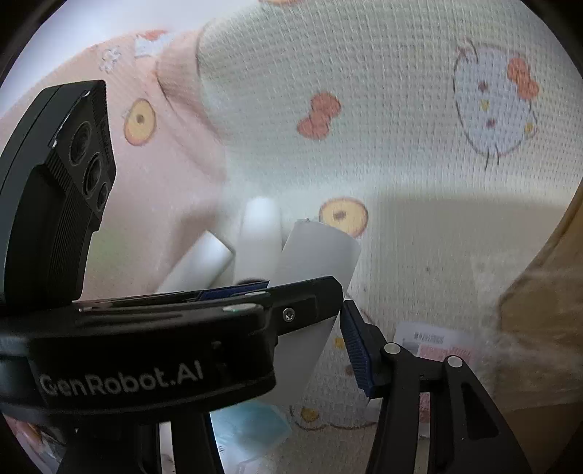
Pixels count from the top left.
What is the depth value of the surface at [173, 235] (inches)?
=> 9.9 in, roughly.
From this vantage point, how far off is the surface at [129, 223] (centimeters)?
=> Maybe 23.2 cm.
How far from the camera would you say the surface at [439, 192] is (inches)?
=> That's 6.2 in.
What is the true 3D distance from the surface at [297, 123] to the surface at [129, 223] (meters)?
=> approx 0.236 m
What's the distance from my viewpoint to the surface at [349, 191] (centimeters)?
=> Maybe 19.4 cm.
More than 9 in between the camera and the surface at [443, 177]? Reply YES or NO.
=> NO
